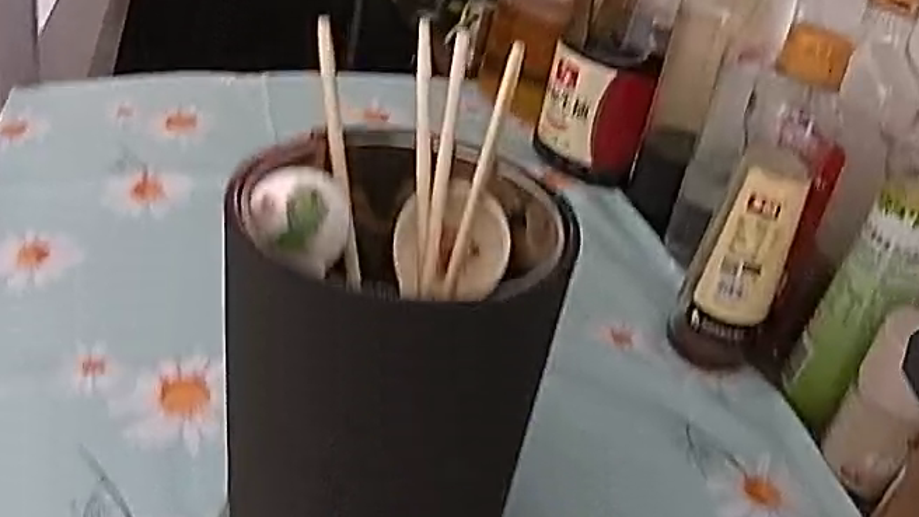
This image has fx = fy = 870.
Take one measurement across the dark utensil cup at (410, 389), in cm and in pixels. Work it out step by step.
Actual size ≈ 9.6 cm
Edges: (225, 364), (532, 406)
Size in pixels = √((532 - 225)² + (406 - 364)²) = 310 px
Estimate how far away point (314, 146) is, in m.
0.281
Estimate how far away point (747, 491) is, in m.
0.418
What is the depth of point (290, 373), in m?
0.239
